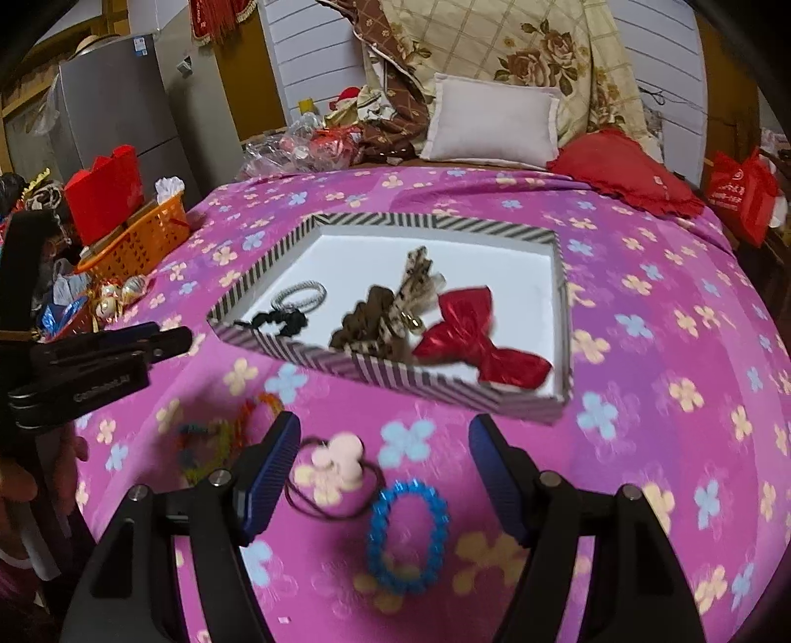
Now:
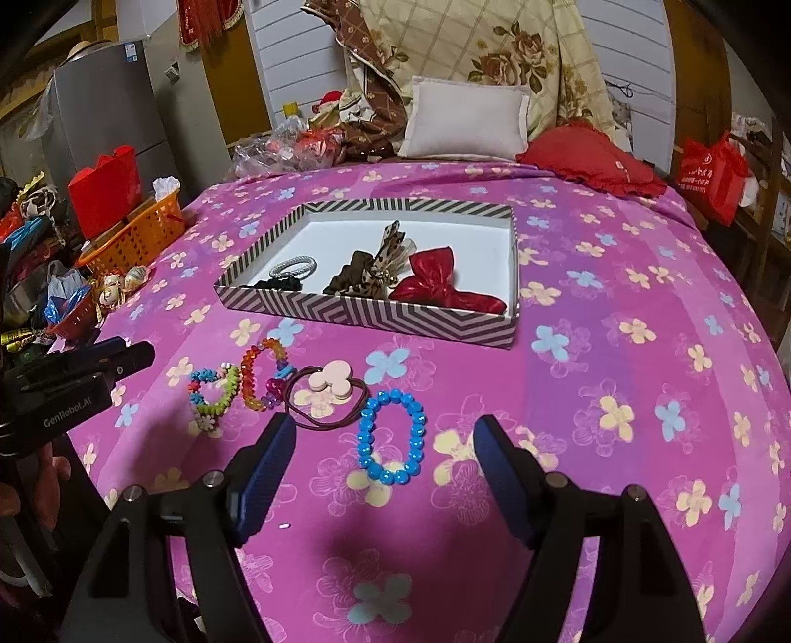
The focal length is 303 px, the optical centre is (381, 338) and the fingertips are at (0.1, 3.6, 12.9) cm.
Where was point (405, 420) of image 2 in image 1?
[426, 520]
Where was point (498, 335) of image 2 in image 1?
[543, 413]
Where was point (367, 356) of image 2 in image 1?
[383, 428]
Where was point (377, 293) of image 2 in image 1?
[397, 352]
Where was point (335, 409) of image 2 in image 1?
[343, 496]
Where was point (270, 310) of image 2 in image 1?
[269, 353]
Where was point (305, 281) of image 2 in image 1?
[311, 315]
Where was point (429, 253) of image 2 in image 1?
[462, 294]
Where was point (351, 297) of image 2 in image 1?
[365, 357]
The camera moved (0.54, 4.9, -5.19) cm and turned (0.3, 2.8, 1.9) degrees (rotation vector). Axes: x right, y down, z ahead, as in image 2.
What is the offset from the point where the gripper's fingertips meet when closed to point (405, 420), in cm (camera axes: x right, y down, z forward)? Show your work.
Same point in image 1: (426, 520)
Lens distortion: too large to triangulate
Estimated depth ≈ 21.0 cm
Right of the camera ≈ 1.7 cm
Down from the camera ≈ 5.9 cm
From the fingertips = (right, down, depth) - fingertips = (1.7, 5.9, 21.0) - (0.1, 3.6, 12.9) = (1.6, 2.3, 8.1) cm
Would the fingertips close on that exact spot? no
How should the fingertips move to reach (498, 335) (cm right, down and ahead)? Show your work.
Same point in image 1: (543, 413)
Lens distortion: too large to triangulate
Estimated depth ≈ 22.9 cm
Right of the camera ≈ 9.3 cm
Down from the camera ≈ -0.2 cm
From the fingertips = (right, down, depth) - fingertips = (9.3, -0.2, 22.9) - (0.1, 3.6, 12.9) = (9.2, -3.8, 10.0) cm
Would the fingertips close on that exact spot? no
